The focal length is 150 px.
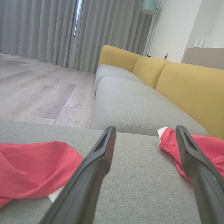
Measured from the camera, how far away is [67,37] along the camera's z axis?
3313 millimetres

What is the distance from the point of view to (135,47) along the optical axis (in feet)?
11.319

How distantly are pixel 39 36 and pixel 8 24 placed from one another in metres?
0.500

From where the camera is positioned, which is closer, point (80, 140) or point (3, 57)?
point (80, 140)

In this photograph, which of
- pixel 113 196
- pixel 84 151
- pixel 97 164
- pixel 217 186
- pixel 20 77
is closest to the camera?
pixel 217 186

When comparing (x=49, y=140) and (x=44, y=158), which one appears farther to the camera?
(x=49, y=140)

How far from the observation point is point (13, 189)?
190 millimetres

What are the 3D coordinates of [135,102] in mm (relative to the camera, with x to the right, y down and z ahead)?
(125, -54, 801)

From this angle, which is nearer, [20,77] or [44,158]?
[44,158]

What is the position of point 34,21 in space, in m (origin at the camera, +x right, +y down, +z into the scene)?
(-1.423, -1.679, 3.175)

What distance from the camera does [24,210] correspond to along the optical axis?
0.625 feet

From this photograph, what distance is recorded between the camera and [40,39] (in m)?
3.295

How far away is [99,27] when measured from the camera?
328.3 centimetres

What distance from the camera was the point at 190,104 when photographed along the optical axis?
0.975m

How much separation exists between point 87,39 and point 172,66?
245.7 cm

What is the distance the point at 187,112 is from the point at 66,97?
4.116 feet

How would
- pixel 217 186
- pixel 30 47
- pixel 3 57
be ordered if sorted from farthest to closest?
pixel 30 47 → pixel 3 57 → pixel 217 186

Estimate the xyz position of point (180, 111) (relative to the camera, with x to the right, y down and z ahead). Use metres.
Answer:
(0.431, -0.007, 0.899)

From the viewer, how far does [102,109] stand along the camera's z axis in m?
0.763

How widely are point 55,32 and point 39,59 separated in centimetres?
63.2

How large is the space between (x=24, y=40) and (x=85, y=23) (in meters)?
1.204

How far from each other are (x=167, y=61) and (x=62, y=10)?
8.338ft

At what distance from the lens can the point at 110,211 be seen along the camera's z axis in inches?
7.81
